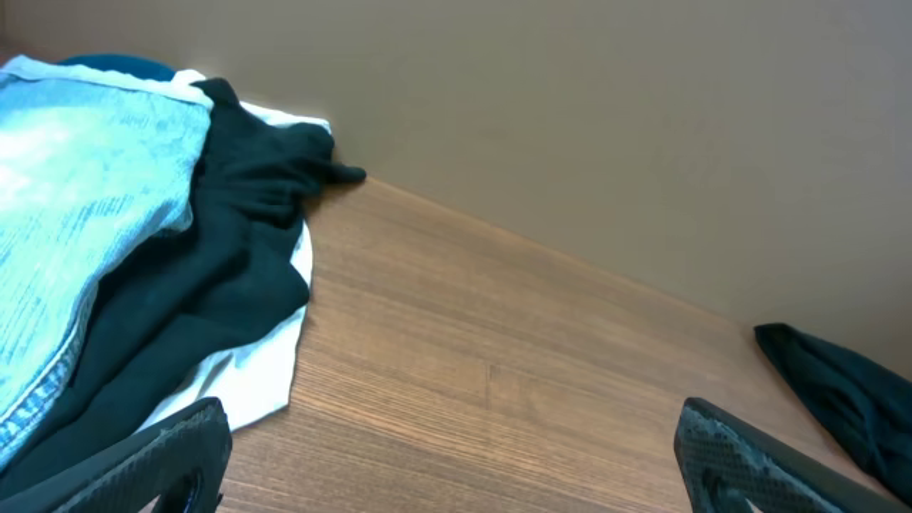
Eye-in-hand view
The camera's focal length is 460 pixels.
(1) Tell me the distance from the viewpoint to the dark cloth at pixel (207, 285).
(A) 5.4in
(B) 11.1in
Solution: B
(2) Side of the dark cloth at pixel (207, 285) with respect to the end effector: left or right?
(A) right
(B) left
Solution: B
